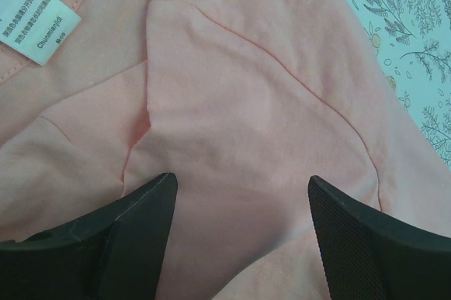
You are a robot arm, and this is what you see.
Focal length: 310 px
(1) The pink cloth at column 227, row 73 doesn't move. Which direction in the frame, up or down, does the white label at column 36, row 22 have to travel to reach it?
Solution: down
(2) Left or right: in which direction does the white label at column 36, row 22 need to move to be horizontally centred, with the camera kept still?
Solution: right
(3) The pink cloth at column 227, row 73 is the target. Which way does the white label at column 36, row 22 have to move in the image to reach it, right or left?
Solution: right
